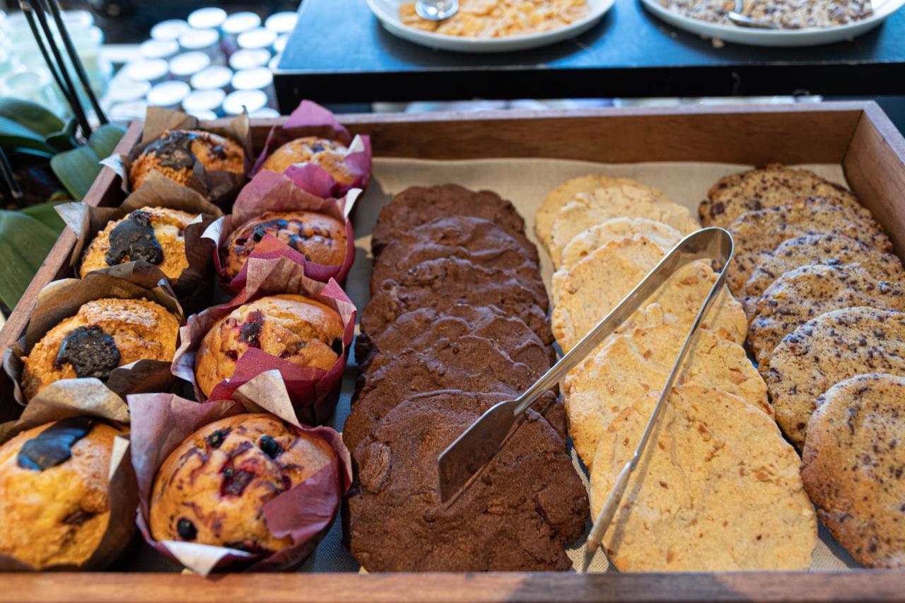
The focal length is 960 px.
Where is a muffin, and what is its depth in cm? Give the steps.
Pixel: (232, 482)
Opposite edges: (151, 529), (316, 436)
Apparent size = √((316 - 151)² + (529 - 436)²) = 189 px
Real size ≈ 7.7 cm
Distance from the camera = focal length × real size / apparent size = 960 × 7.7 / 189 = 39.1 cm
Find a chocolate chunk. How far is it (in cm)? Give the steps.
Pixel: (54, 444)
Opposite edges: (20, 466), (93, 419)
Apparent size = √((93 - 20)² + (466 - 419)²) = 87 px
Real size ≈ 3.6 cm
Distance from the camera = focal length × real size / apparent size = 960 × 3.6 / 87 = 39.7 cm
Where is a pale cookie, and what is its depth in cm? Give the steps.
Pixel: (703, 489)
Opposite edges: (597, 454), (815, 525)
Apparent size = √((815 - 597)² + (525 - 454)²) = 229 px
Real size ≈ 10.4 cm
Distance from the camera = focal length × real size / apparent size = 960 × 10.4 / 229 = 43.6 cm
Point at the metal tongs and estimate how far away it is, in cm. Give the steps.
Pixel: (510, 410)
Opposite edges: (442, 500), (730, 239)
Apparent size = √((730 - 442)² + (500 - 239)²) = 389 px
Real size ≈ 17.7 cm
Distance from the camera = focal length × real size / apparent size = 960 × 17.7 / 389 = 43.7 cm
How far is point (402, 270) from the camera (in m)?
0.540
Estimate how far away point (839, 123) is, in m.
0.591
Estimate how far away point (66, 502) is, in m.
0.385
